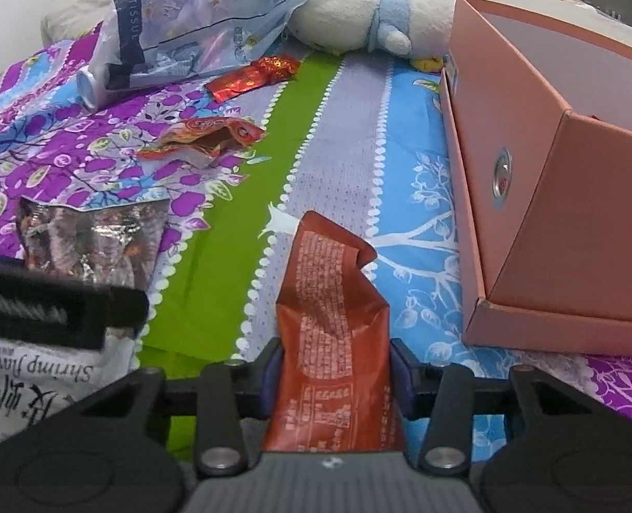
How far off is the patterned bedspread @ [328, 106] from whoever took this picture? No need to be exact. That's 34 centimeters.
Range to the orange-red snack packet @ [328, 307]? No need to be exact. 14 centimeters from the camera.
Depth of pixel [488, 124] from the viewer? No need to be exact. About 18 centimeters.
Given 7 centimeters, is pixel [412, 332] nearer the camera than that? no
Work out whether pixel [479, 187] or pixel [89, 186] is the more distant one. Pixel [89, 186] is deeper.
